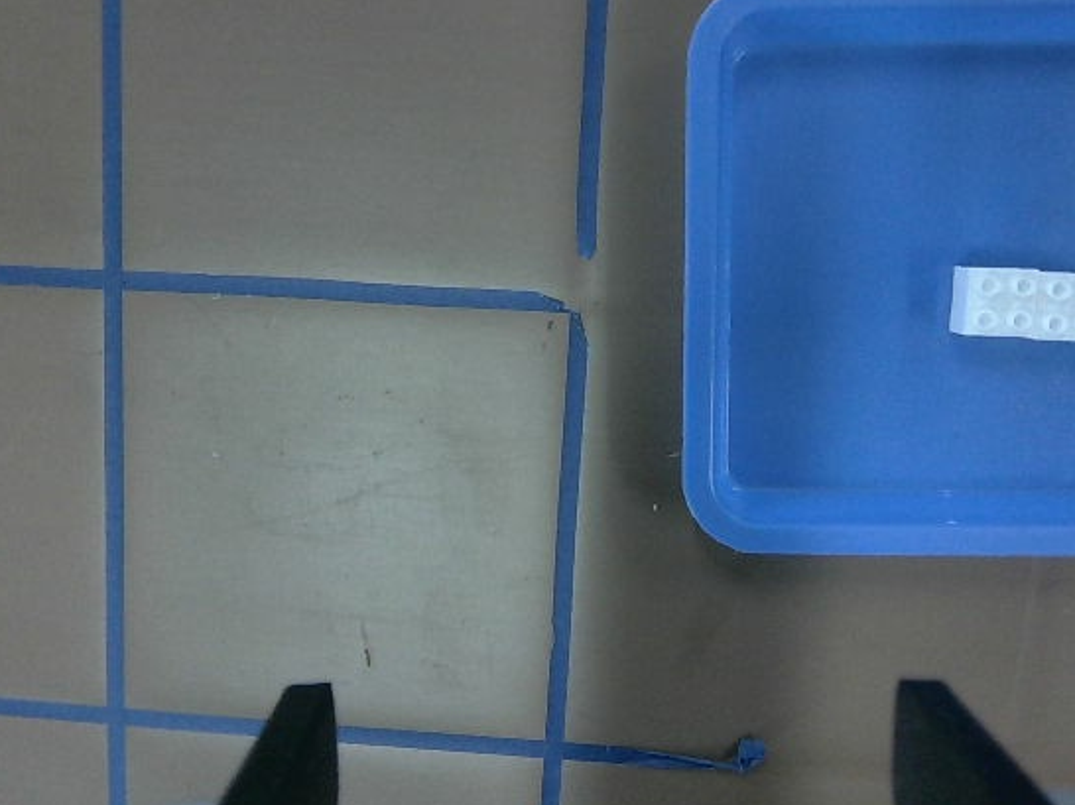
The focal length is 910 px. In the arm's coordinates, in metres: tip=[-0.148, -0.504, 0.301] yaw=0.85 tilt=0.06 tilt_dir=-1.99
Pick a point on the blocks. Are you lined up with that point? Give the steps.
Blocks: pixel (1032, 304)
Going straight down, the gripper lands at: (605, 402)
Offset right in the picture: about 0.200 m
Offset up in the picture: about 0.051 m
Picture right, in the arm's axes = (cos(yaw), sin(yaw)) = (cos(0.85), sin(0.85)) = (0.660, 0.751)
Picture up, in the arm's axes = (-sin(yaw), cos(yaw)) = (-0.751, 0.660)
Move = offset right * picture right + offset up * picture up = 0.200 * (0.660, 0.751) + 0.051 * (-0.751, 0.660) = (0.094, 0.184) m
Target = tip + move = (-0.148, -0.504) + (0.094, 0.184) = (-0.054, -0.320) m
Length of the move = sqrt(0.094^2 + 0.184^2) = 0.207 m
Lined up (within 0.02 m)? 0.207 >= 0.02, so no
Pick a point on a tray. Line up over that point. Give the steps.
Tray: pixel (896, 526)
Going straight down, the gripper lands at: (605, 402)
Offset right in the picture: about 0.140 m
Offset up in the picture: about -0.056 m
Picture right, in the arm's axes = (cos(yaw), sin(yaw)) = (cos(0.85), sin(0.85)) = (0.660, 0.751)
Picture up, in the arm's axes = (-sin(yaw), cos(yaw)) = (-0.751, 0.660)
Move = offset right * picture right + offset up * picture up = 0.140 * (0.660, 0.751) + (-0.056) * (-0.751, 0.660) = (0.134, 0.068) m
Target = tip + move = (-0.148, -0.504) + (0.134, 0.068) = (-0.014, -0.436) m
Length of the move = sqrt(0.134^2 + 0.068^2) = 0.150 m
Lined up before the move (within 0.02 m)? 0.150 >= 0.02, so no
